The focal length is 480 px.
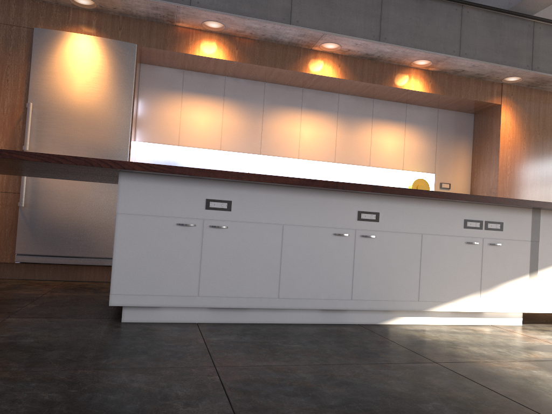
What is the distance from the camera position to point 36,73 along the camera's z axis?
461 centimetres

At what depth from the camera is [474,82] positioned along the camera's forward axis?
6060 mm

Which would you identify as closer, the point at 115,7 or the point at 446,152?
the point at 115,7

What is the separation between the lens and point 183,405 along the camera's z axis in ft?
5.30

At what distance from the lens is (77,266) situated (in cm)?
477

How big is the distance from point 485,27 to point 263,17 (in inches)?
104

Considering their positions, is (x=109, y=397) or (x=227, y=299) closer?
(x=109, y=397)

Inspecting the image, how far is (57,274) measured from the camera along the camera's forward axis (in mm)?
4721

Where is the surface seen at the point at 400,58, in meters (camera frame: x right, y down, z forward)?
(1.21, -1.85, 5.55)

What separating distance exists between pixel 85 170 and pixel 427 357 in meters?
2.27

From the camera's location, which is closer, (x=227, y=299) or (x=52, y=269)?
(x=227, y=299)

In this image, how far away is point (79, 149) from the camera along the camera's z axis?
4680 mm

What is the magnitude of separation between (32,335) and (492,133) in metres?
5.76

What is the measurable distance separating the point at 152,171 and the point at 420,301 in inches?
80.2

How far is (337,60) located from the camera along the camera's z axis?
5536mm

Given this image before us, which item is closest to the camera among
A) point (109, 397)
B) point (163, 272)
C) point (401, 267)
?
point (109, 397)

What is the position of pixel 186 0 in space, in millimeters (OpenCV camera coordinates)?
(-1058, -2077, 4578)

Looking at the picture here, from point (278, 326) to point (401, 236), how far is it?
3.54ft

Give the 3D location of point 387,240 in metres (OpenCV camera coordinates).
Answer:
(0.64, 0.16, 3.35)

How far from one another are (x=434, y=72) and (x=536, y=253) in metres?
3.02

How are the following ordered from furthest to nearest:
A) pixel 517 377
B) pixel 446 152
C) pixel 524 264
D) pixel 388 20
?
pixel 446 152, pixel 388 20, pixel 524 264, pixel 517 377

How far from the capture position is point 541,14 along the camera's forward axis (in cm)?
687

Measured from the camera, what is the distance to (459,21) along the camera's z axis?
5433 millimetres
